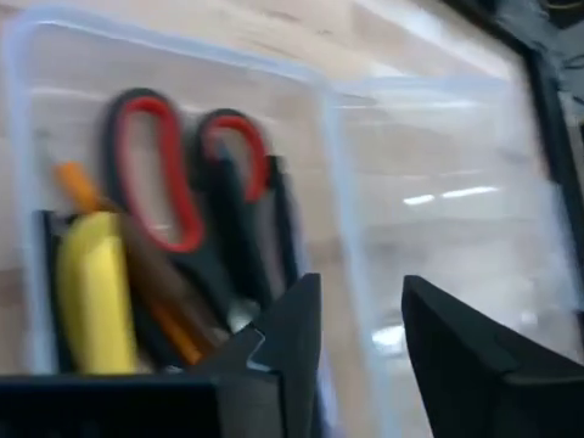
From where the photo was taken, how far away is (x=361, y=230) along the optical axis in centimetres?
24.0

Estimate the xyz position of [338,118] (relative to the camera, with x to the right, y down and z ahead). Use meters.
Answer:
(0.030, -0.064, 0.248)

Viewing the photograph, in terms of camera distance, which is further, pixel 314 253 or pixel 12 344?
pixel 314 253

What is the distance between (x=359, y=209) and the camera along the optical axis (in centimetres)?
24.2

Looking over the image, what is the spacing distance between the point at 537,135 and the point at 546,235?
0.438 ft

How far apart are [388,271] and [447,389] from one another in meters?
0.177

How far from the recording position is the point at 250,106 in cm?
20.8

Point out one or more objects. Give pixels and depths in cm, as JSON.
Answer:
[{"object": "orange pencil", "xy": [79, 187], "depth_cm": 14.8}]

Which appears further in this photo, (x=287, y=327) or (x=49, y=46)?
(x=49, y=46)

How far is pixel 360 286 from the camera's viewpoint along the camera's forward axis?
0.754ft

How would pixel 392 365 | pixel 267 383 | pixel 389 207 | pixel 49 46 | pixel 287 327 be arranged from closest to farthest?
1. pixel 267 383
2. pixel 287 327
3. pixel 49 46
4. pixel 392 365
5. pixel 389 207

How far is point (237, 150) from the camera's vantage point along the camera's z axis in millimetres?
197

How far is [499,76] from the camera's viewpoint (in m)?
0.432

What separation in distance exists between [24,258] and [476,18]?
0.464 m

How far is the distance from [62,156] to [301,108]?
126mm

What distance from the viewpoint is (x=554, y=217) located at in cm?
45.6

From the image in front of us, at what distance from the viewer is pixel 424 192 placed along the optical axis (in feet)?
0.952

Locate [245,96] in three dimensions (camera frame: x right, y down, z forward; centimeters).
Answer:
(-2.4, -6.3, 20.8)
